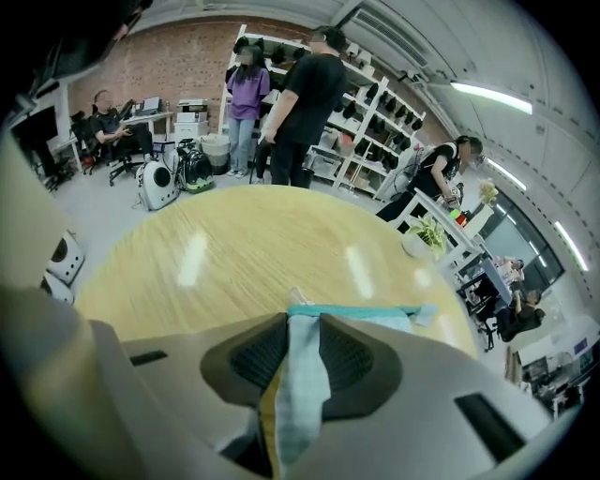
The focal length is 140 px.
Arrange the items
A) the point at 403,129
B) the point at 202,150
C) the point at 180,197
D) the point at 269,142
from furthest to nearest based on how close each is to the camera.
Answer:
the point at 403,129
the point at 202,150
the point at 180,197
the point at 269,142

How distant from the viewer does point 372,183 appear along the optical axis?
110.78 inches

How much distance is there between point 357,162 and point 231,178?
2027mm

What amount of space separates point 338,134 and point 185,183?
214.0cm

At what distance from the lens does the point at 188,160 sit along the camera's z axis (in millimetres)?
1046

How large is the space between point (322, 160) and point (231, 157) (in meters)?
1.361

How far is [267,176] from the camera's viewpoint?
178.1cm

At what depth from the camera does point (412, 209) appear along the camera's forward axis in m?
0.933

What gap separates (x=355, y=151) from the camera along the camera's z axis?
2.030m

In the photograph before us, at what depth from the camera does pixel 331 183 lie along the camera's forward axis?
2572mm

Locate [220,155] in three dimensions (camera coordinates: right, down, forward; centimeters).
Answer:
(-103.2, -111.7, 146.2)

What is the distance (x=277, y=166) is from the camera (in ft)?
3.404

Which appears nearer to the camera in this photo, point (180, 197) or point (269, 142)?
point (269, 142)

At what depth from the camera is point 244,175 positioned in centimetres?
175.9

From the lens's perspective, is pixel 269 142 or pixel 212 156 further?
pixel 212 156

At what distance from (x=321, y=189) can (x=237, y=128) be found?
1482 millimetres

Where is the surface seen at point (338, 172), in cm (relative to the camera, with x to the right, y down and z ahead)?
(63.9, -127.7, 231.5)

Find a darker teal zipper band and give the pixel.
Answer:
(354, 310)
